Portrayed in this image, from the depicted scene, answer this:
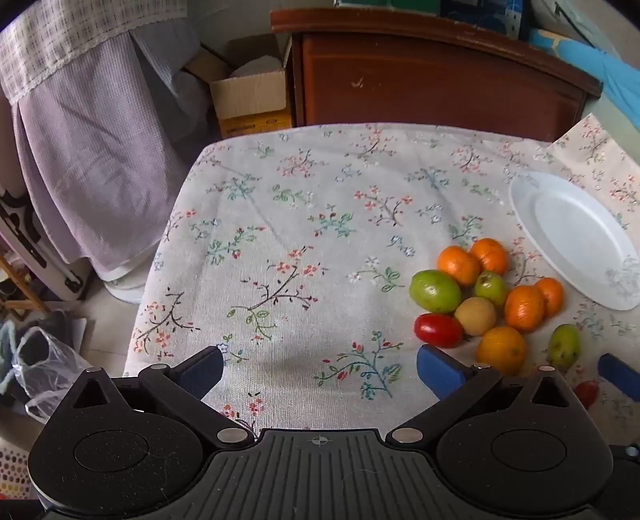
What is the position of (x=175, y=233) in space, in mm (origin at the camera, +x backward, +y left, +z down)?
(-243, 131, -39)

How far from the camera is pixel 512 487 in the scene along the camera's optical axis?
0.124ft

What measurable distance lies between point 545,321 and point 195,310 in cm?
25.9

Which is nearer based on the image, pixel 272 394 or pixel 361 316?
pixel 272 394

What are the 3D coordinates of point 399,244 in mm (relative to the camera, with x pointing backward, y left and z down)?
(-233, -63, -26)

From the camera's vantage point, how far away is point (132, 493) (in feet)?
0.118

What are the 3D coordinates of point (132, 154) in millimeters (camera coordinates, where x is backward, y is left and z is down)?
(-371, 295, -191)

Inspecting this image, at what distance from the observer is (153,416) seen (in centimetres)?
6.1

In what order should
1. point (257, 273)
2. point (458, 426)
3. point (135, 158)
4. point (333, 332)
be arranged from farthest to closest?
point (135, 158) → point (257, 273) → point (333, 332) → point (458, 426)

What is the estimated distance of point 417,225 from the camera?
24.4cm

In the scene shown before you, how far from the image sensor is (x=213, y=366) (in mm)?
122

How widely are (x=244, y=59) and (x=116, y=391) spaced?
764 millimetres

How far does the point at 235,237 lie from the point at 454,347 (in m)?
0.187

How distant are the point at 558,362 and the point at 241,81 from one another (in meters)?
0.526

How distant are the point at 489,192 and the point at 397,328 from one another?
0.664 ft

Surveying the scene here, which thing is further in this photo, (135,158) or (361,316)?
(135,158)

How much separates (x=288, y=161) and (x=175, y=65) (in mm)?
269

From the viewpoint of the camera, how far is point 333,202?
266mm

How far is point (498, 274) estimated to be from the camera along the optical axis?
0.636ft

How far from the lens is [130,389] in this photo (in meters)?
0.078

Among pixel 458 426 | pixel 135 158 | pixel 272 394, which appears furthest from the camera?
pixel 135 158

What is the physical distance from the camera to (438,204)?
260mm

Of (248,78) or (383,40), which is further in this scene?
(248,78)
